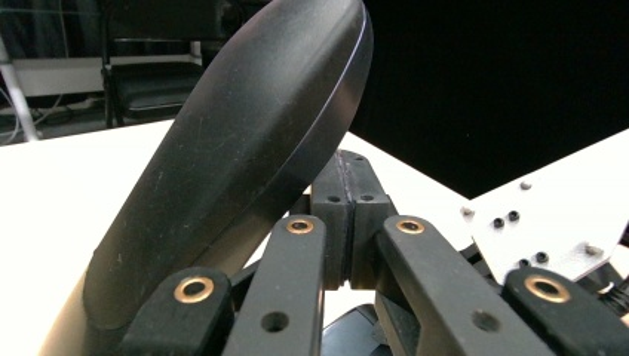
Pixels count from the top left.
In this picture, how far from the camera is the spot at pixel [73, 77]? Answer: 1458 mm
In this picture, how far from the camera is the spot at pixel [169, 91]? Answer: 1159 mm
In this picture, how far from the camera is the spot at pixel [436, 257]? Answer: 65 mm
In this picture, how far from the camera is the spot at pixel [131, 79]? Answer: 1175 mm
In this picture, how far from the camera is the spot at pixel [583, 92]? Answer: 800 mm
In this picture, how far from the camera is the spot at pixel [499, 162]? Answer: 1000 mm
